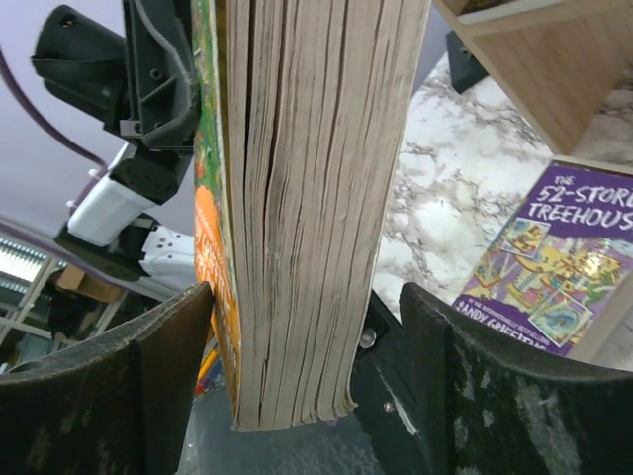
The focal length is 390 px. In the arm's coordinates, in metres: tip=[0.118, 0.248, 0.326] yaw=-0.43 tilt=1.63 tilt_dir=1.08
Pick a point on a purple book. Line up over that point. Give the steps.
Purple book: pixel (548, 274)
Going straight down, the gripper lands at: (613, 455)
Error right in the image ≈ 0.031 m (measured parallel to the ground, though from here the point appears left of the landing spot)
Error up in the image ≈ 0.135 m
Image right, in the arm's axes = (cos(yaw), sin(yaw)) = (cos(-0.43), sin(-0.43)) = (0.909, -0.417)
Image up, in the arm's axes = (-sin(yaw), cos(yaw)) = (0.417, 0.909)
Move = error right × image right + error up × image up = 0.031 × (0.909, -0.417) + 0.135 × (0.417, 0.909) = (0.084, 0.110) m
Goal = tip + move = (0.118, 0.248) + (0.084, 0.110) = (0.202, 0.358) m
Length of the move = √(0.084² + 0.110²) = 0.138 m
Already lined up (within 0.02 m)? 0.138 ≥ 0.02, so no
